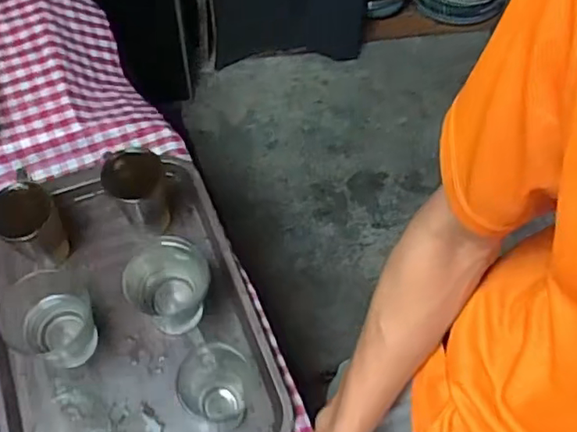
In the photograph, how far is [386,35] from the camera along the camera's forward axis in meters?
1.784

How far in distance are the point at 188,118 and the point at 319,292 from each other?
56.8 cm

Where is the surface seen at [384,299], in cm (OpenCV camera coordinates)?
(7.7, 6.8, 48.1)

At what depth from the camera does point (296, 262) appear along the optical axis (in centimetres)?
146.0

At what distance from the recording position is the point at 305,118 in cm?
163.9

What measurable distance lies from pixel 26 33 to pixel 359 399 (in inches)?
27.49

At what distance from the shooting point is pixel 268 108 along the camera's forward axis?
165.0cm

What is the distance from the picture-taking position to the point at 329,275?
145.4 cm

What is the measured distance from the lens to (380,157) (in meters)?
1.623

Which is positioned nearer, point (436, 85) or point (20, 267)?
point (20, 267)

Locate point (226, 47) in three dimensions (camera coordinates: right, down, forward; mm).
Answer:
(-181, -482, 1662)

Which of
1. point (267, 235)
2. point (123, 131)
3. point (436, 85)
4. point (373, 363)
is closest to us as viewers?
point (373, 363)

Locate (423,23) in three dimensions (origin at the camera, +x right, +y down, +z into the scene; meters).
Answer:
(0.391, -0.564, 1.756)

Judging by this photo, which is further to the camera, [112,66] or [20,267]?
[112,66]

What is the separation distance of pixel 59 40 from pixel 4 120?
0.163 metres

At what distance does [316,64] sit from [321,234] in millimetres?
543

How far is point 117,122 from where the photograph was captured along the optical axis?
2.599ft

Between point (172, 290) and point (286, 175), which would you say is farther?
point (286, 175)

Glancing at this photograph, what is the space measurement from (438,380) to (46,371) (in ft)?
1.401

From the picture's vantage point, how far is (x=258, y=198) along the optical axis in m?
1.535

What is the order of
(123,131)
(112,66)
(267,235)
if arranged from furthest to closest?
(267,235) → (112,66) → (123,131)

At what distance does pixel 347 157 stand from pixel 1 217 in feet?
3.624

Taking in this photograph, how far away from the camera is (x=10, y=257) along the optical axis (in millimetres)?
649
